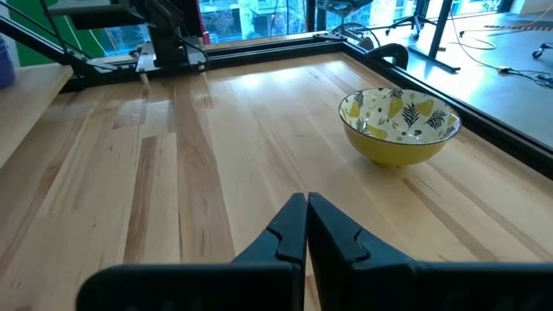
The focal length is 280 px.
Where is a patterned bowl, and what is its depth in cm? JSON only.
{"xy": [402, 123], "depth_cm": 33.9}
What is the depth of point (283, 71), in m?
0.54
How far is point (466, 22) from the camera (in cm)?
396.8
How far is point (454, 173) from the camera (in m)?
0.30
